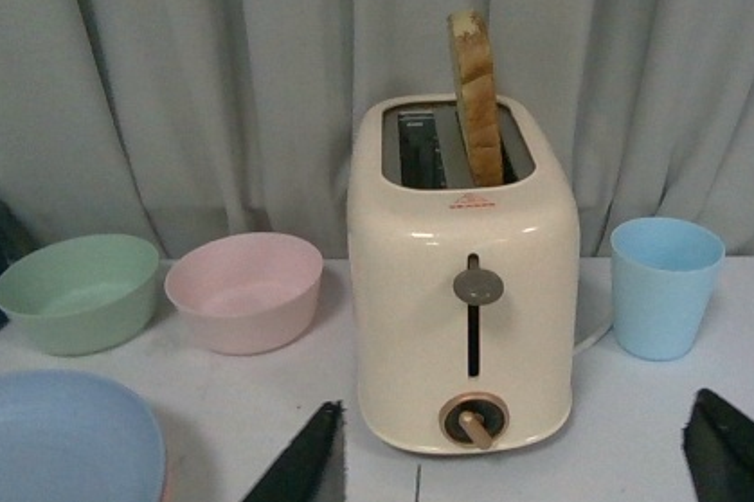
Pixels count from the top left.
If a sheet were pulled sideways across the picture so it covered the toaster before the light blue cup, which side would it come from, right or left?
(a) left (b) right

(a) left

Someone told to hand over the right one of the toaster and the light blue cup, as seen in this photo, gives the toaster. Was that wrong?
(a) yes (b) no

(a) yes

